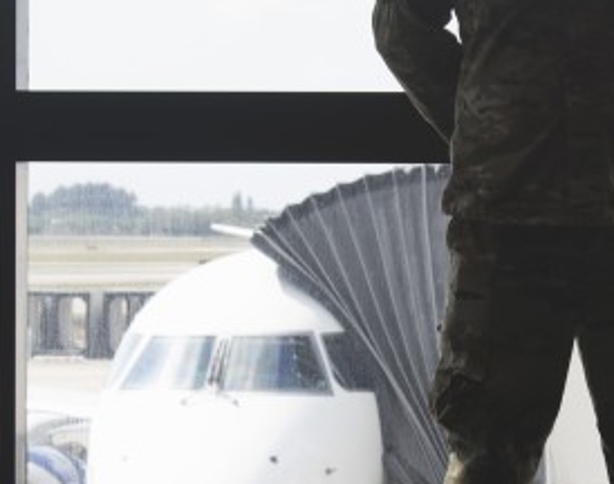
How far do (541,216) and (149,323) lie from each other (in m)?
1.22

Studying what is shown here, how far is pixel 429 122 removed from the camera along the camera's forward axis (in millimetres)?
5301

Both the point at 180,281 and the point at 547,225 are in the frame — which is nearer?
the point at 547,225

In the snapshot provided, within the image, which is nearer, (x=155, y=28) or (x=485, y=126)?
(x=485, y=126)

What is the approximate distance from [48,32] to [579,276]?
55.2 inches

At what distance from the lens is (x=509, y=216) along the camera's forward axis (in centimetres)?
492

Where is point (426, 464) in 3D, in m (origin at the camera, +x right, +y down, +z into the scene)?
(0.20, 0.38, 5.98)

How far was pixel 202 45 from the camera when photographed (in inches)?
236

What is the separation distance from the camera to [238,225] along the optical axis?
5.95 metres

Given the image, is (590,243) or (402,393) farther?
(402,393)

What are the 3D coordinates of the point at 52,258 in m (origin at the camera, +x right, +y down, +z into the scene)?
(-0.43, 0.03, 5.98)

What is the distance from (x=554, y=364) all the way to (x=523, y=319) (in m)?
0.09

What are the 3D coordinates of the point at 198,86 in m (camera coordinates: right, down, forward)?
(-0.18, -0.26, 5.98)

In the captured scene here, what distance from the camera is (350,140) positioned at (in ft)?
19.2

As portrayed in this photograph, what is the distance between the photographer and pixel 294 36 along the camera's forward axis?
5.98 meters

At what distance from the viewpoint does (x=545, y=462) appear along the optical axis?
6010 millimetres

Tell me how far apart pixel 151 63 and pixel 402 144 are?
1.55 ft

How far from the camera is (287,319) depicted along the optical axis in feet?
20.0

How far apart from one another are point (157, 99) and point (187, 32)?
18cm

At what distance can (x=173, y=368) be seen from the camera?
5945mm

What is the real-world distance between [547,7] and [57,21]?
1336 millimetres
